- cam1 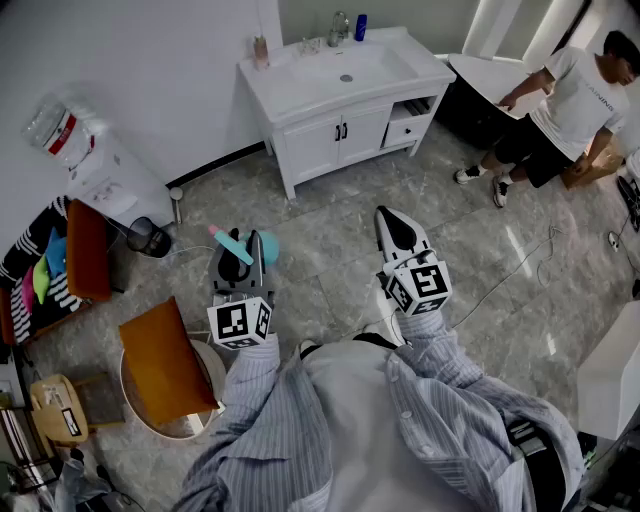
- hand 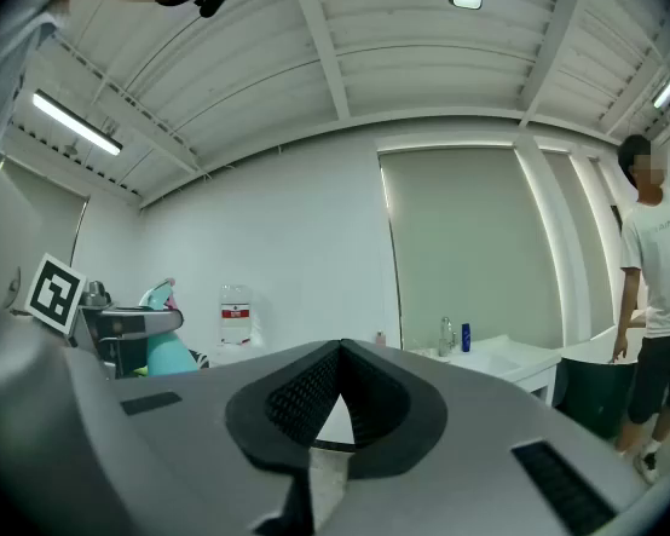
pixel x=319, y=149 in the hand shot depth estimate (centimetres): 158
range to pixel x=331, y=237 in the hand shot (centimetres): 138
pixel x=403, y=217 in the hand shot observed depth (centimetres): 143
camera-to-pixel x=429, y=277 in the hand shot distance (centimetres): 131
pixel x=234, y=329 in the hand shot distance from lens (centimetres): 127
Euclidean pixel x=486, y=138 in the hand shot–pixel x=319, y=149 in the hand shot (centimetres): 172
